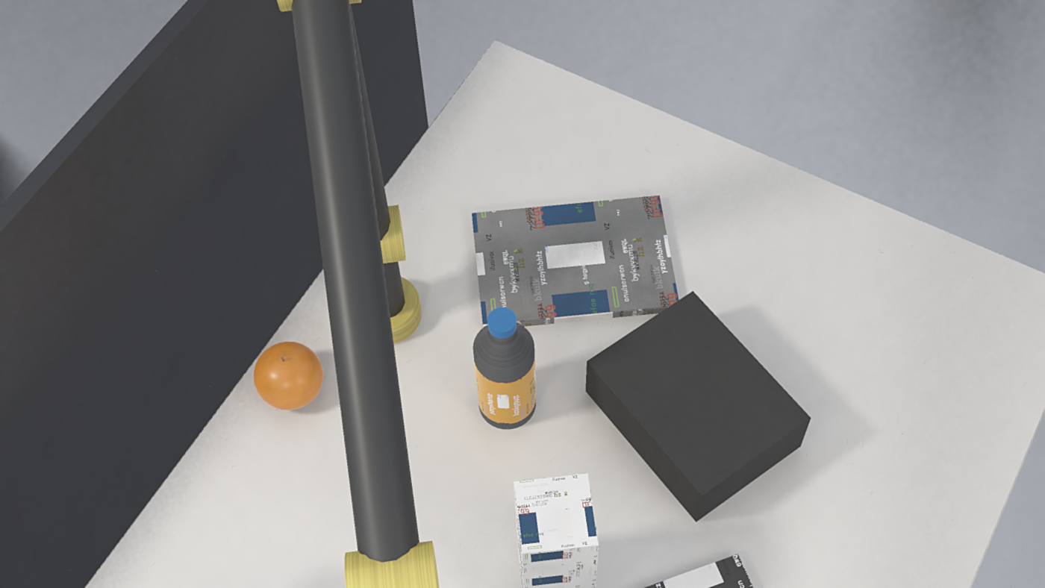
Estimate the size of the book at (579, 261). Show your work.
True span ~ 23.4 cm
Endpoints: (478, 271), (669, 253)
Span in the image = sqrt((669 - 478)**2 + (271 - 253)**2) = 192 px
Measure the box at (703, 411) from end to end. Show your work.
True span ~ 21.0 cm
Endpoints: (634, 329), (758, 476)
Span in the image = sqrt((758 - 634)**2 + (476 - 329)**2) = 192 px
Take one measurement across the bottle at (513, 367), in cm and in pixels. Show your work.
True span ~ 6.5 cm
Endpoints: (474, 369), (535, 367)
Span in the image = sqrt((535 - 474)**2 + (369 - 367)**2) = 61 px
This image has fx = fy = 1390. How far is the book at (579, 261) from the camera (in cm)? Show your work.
Distance from the camera = focal length * true span / span in the image = 1390 * 23.4 / 192 = 169.4 cm
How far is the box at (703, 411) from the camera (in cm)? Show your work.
Distance from the camera = focal length * true span / span in the image = 1390 * 21.0 / 192 = 152.0 cm
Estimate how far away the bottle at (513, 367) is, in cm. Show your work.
Distance from the camera = focal length * true span / span in the image = 1390 * 6.5 / 61 = 148.1 cm
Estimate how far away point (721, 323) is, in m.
1.566
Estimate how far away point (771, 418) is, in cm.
150.4
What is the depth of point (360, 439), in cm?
106.2
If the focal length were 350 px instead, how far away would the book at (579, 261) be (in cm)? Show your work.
Distance from the camera = focal length * true span / span in the image = 350 * 23.4 / 192 = 42.7 cm
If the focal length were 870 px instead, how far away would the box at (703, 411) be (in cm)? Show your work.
Distance from the camera = focal length * true span / span in the image = 870 * 21.0 / 192 = 95.2 cm
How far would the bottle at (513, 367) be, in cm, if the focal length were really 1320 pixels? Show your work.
Distance from the camera = focal length * true span / span in the image = 1320 * 6.5 / 61 = 140.7 cm
